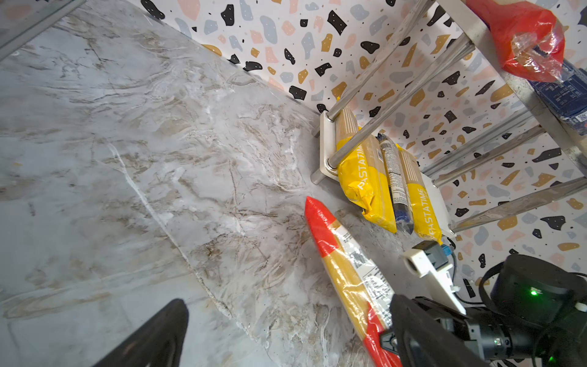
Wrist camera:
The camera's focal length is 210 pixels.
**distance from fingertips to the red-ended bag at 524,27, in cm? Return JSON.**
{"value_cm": 33.2}

